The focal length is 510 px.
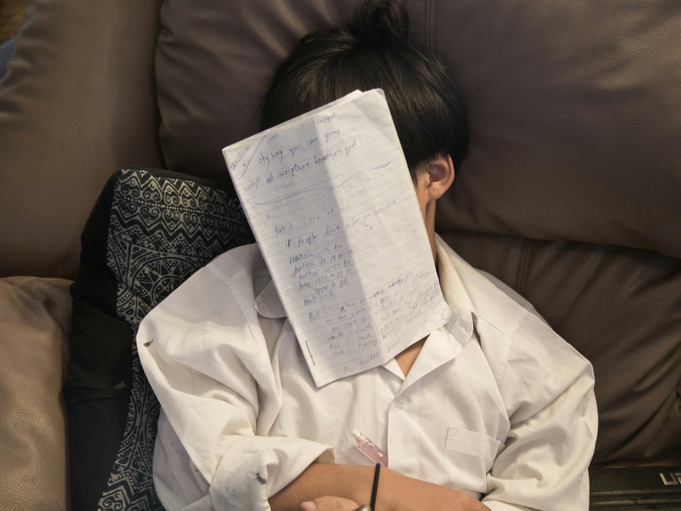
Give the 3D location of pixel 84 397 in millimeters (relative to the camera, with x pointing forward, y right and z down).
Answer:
(674, -340, 189)

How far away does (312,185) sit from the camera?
58cm

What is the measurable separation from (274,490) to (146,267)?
13.7 inches

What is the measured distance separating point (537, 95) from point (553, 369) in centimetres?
37

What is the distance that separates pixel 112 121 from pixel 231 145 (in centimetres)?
38

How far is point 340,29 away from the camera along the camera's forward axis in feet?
2.43

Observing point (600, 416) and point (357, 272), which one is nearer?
point (357, 272)

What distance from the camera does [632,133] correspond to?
0.67m

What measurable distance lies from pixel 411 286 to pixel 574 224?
11.1 inches

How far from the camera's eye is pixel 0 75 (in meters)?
1.31

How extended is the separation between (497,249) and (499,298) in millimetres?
114

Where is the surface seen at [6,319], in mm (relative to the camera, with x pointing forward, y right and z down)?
(730, -482, 92)

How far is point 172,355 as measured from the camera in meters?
0.64

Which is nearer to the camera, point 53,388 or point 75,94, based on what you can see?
point 53,388

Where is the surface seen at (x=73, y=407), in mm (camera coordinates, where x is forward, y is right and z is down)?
(677, -357, 203)

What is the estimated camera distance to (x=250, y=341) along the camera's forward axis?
2.21ft

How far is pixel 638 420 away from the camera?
2.67 feet

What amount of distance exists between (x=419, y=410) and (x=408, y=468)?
8cm

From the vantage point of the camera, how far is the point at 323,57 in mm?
698

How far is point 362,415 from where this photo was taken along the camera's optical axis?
68 centimetres
